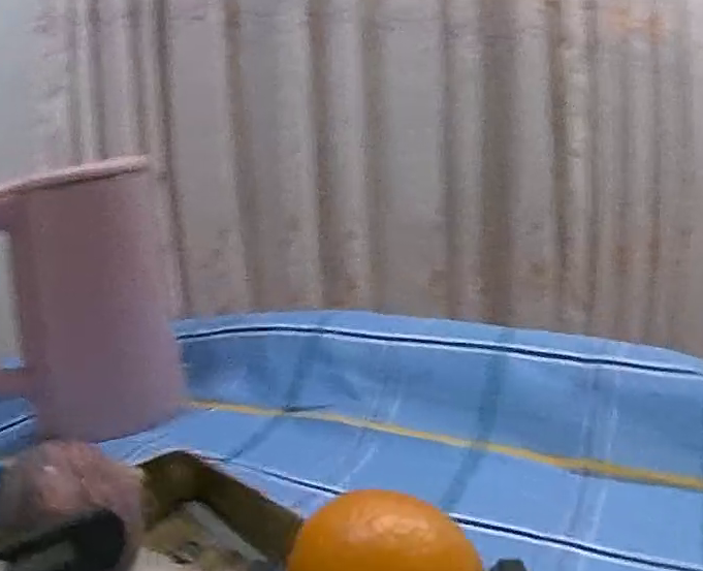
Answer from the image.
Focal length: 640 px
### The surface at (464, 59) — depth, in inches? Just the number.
52.8

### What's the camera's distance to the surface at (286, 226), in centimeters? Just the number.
118.7

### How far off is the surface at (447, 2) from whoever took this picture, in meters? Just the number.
1.298

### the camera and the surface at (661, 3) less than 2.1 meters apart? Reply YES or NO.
YES

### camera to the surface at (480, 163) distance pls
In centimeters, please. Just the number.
140.9

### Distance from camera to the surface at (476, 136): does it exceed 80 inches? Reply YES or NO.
NO

